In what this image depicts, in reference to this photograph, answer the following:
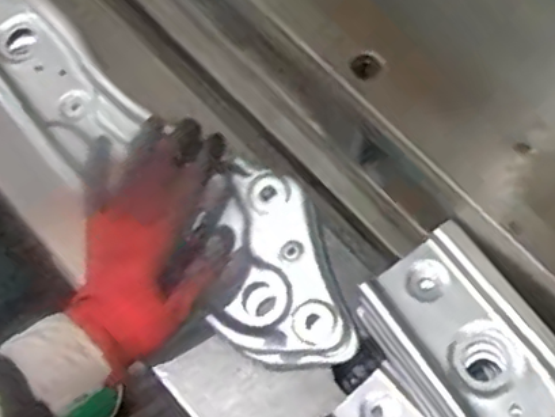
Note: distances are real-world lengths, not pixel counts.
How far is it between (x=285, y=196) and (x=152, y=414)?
0.829ft

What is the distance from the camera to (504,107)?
0.592m

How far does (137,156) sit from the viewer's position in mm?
582

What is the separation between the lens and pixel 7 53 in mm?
665

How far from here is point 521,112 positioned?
58.8cm

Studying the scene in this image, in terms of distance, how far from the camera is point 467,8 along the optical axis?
586mm

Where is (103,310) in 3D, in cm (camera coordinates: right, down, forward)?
(-11.6, 6.8, 53.0)

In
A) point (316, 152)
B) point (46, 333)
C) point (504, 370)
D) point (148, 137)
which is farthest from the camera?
point (316, 152)

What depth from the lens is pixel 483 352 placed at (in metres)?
0.475

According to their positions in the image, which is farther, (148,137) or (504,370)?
(148,137)

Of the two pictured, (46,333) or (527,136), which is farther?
(527,136)

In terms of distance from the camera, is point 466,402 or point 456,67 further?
point 456,67

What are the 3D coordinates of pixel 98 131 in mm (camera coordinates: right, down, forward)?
(-133, -58, 584)

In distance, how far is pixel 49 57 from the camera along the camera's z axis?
2.136 ft

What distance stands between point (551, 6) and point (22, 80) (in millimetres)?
427

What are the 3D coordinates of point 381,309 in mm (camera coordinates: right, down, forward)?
(67, 64, 496)

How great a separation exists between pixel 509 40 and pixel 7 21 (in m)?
0.415

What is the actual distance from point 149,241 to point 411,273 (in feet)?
0.597

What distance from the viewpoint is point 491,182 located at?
0.597m

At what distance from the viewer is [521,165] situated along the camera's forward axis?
1.938ft

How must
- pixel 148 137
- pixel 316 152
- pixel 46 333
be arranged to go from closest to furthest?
pixel 46 333
pixel 148 137
pixel 316 152

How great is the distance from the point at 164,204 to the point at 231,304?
0.086 meters

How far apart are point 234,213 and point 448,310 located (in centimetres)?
17.3
